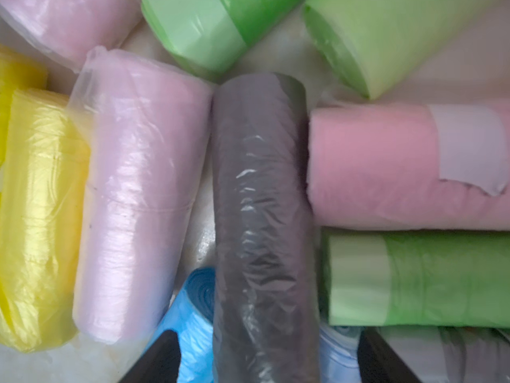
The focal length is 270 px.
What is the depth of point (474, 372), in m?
0.124
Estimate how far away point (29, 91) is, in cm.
12.3
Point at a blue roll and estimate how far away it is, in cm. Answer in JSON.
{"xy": [191, 316], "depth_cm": 13.5}
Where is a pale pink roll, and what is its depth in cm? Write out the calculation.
Pixel: (141, 199)
Edges: (96, 339), (150, 59)
Apparent size = √((150 - 96)² + (339 - 59)²) = 285 px
Actual size ≈ 13.0 cm
Distance from the camera = focal length × actual size / apparent size = 270 × 13.0 / 285 = 12.3 cm
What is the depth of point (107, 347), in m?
0.194
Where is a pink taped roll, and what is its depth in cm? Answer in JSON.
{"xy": [466, 166], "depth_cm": 10.1}
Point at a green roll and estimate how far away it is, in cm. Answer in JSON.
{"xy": [487, 278], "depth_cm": 11.7}
